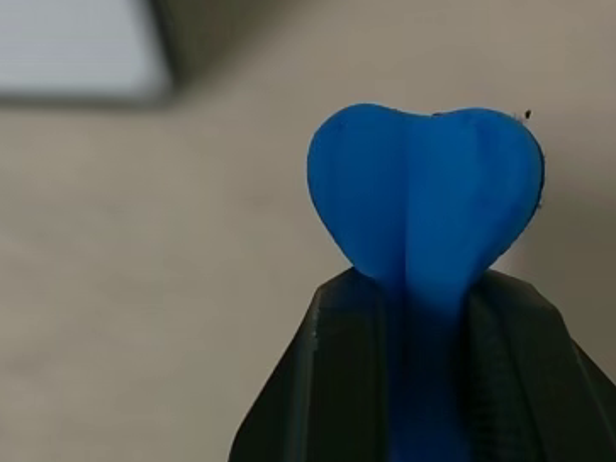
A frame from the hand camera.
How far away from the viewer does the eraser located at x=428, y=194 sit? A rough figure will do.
roughly 88 mm

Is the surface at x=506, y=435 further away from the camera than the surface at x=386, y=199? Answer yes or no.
no

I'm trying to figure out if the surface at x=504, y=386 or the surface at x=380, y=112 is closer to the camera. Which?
the surface at x=504, y=386

